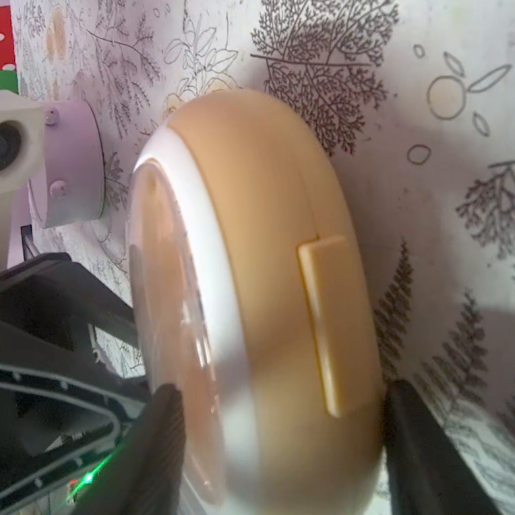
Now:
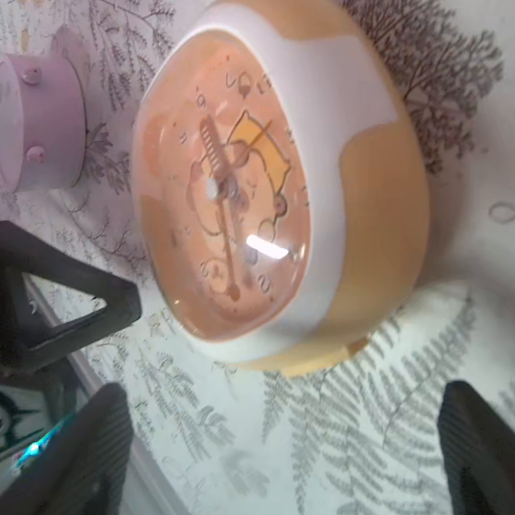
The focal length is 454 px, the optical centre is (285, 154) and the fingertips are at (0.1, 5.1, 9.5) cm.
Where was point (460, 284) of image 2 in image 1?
[395, 235]
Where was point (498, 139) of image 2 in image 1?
[404, 81]
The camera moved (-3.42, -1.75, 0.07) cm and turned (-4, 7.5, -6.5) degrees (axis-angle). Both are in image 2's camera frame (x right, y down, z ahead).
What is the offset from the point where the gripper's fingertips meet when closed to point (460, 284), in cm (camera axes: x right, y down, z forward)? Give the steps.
In image 1: (395, 235)
Lens distortion: small
With the camera's turn undone = (395, 235) rotated by (4, -7.5, 6.5) degrees = (325, 210)
Disparity in x = 325 - 460 = -135 px
Pixels from centre = 325 - 285 = 40 px
Depth = (focal length · move right - pixels from centre · move ahead) / disparity = (454 · (-3.42) - 40 · 0.07) / (-135) = (-1552.68 - 2.8) / (-135) = -1555.48 / (-135) = 11.5 cm
Right of the camera ≈ 4.5 cm
Down from the camera ≈ 3.1 cm
From the fingertips = (right, down, depth) - fingertips = (4.5, 3.1, 11.5) - (0.1, 5.1, 9.5) = (4.4, -2.0, 2.0) cm
Between the fingers? no
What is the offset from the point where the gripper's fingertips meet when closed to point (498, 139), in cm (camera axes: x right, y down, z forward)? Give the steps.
In image 1: (404, 81)
Lens distortion: small
With the camera's turn undone = (404, 81) rotated by (4, -7.5, 6.5) degrees = (353, 61)
Disparity in x = 353 - 498 = -145 px
Pixels from centre = 353 - 285 = 68 px
Depth = (focal length · move right - pixels from centre · move ahead) / disparity = (454 · (-3.42) - 68 · 0.07) / (-145) = (-1552.68 - 4.76) / (-145) = -1557.44 / (-145) = 10.7 cm
Right of the camera = (x - centre x) · depth / focal length = (498 - 285) · 10.7 / 454 = 5.0 cm
Down from the camera = (y - centre y) · depth / focal length = (139 - 154) · 10.7 / 454 = -0.4 cm
From the fingertips = (right, down, depth) - fingertips = (5.0, -0.4, 10.7) - (0.1, 5.1, 9.5) = (4.9, -5.5, 1.2) cm
Between the fingers? no
